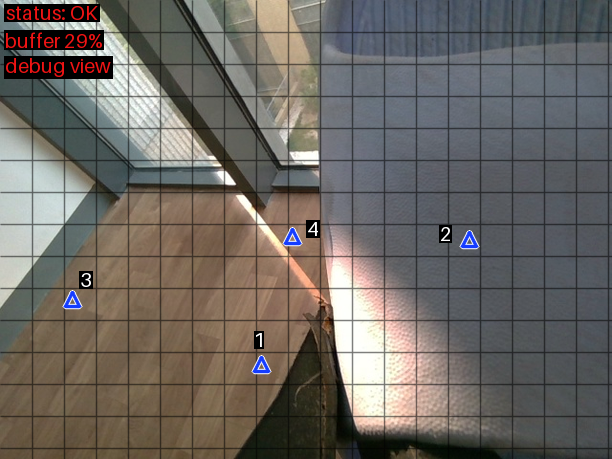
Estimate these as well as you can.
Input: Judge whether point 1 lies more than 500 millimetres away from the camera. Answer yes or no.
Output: Yes
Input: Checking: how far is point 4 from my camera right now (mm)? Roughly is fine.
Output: 1146 millimetres
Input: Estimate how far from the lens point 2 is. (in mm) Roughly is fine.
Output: 66 millimetres
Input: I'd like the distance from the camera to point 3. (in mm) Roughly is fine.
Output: 1376 millimetres
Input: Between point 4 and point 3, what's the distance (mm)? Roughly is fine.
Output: 872 millimetres
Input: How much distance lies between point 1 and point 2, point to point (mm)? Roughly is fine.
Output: 923 millimetres
